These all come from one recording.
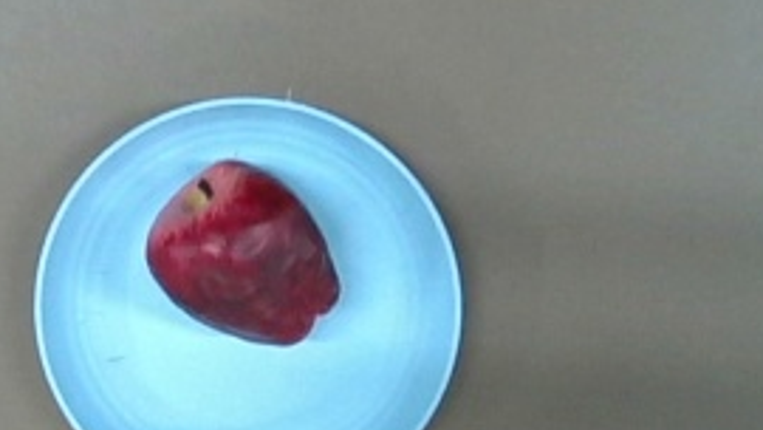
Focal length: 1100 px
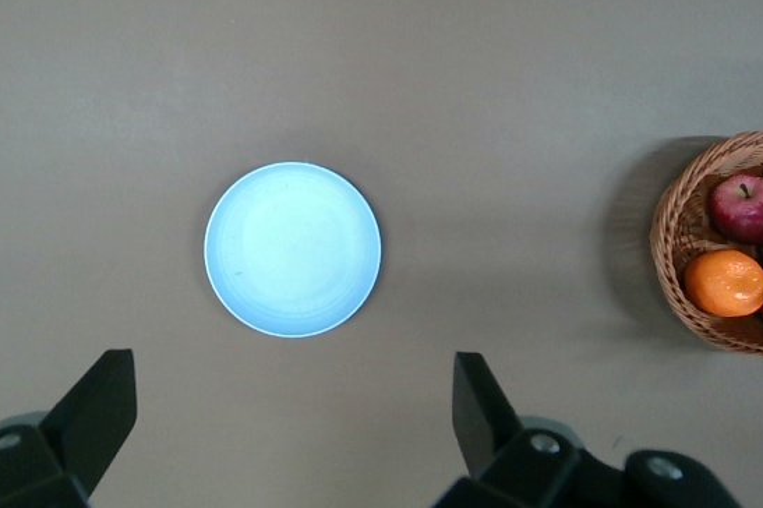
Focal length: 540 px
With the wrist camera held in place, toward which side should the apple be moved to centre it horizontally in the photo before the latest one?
right
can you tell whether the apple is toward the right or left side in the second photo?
right
